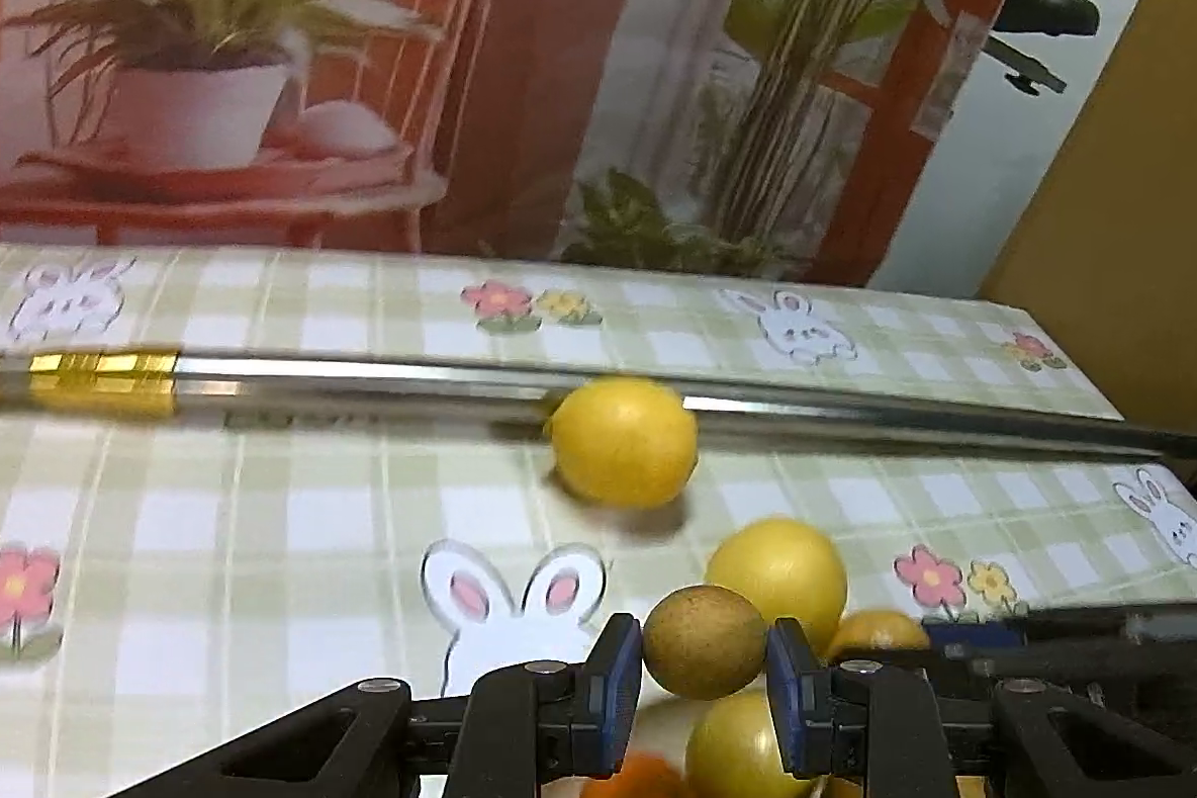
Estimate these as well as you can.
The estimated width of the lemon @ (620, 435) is 5.9 centimetres.
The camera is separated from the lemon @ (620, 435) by 29.9 centimetres.
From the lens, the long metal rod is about 25.6 centimetres away.
